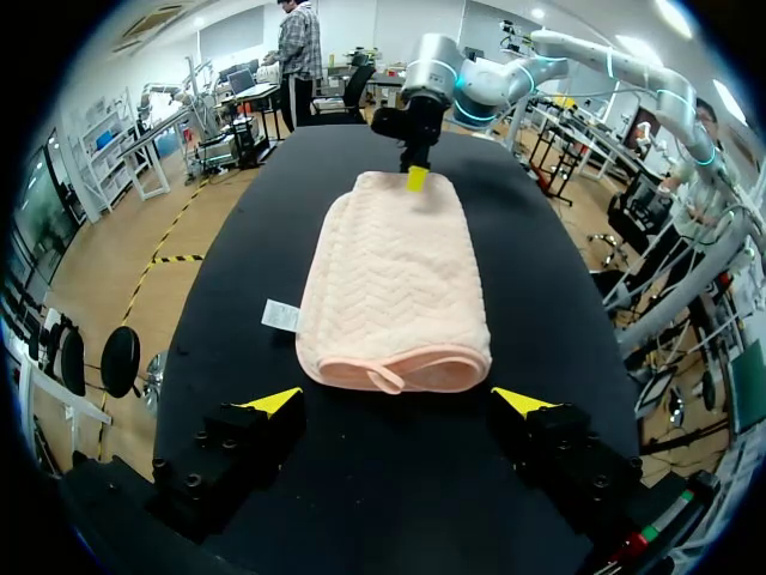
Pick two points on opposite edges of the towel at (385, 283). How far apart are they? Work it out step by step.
True size ≈ 21.3 cm
Endpoints: (305, 283), (480, 283)
Size in pixels = 480 − 305 = 175 px
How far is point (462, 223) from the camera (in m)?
0.342
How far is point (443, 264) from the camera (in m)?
0.293
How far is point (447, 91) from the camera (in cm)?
31.9
